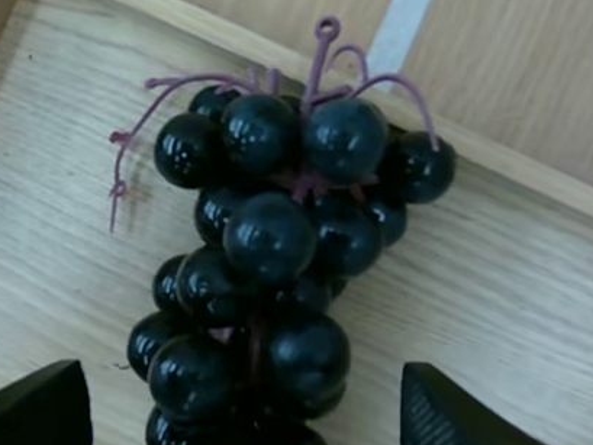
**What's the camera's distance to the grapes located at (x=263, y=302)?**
5.5 in from the camera.

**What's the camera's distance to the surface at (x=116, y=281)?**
7.4 in from the camera.

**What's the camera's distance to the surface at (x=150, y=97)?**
7.4 in from the camera.

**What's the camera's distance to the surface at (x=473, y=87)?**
7.4 in from the camera.

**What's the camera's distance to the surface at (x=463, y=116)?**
7.4 in from the camera.

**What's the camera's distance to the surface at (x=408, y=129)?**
6.6 in from the camera.

